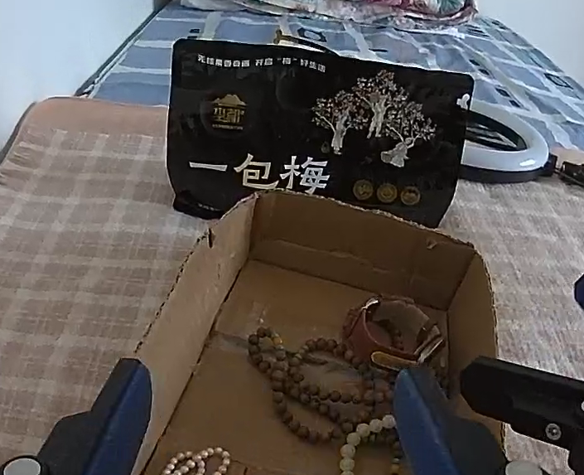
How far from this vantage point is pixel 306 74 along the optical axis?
1.209 ft

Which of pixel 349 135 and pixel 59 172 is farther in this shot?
pixel 59 172

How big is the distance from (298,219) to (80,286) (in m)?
0.161

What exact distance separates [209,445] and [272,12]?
102.9 centimetres

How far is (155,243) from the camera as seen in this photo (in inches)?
15.21

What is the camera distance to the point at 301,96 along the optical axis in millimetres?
378

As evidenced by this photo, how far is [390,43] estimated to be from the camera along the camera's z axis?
1003mm

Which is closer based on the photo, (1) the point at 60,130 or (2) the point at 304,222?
(2) the point at 304,222

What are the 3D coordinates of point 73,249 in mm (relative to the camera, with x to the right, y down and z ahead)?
(-168, 9, 368)

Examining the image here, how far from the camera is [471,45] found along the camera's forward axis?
114.2cm

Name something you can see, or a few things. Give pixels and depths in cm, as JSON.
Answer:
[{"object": "black snack pouch", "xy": [317, 141], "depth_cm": 39.6}]

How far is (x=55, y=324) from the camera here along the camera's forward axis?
30.7cm

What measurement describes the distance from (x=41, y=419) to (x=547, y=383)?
253mm

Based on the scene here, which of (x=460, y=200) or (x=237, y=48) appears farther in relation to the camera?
(x=460, y=200)

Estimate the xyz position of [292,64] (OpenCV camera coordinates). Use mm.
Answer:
(1, -129, 365)

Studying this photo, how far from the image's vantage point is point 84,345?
0.297m

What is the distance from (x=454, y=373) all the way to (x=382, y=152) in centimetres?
18.3

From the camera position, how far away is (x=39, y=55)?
0.526m
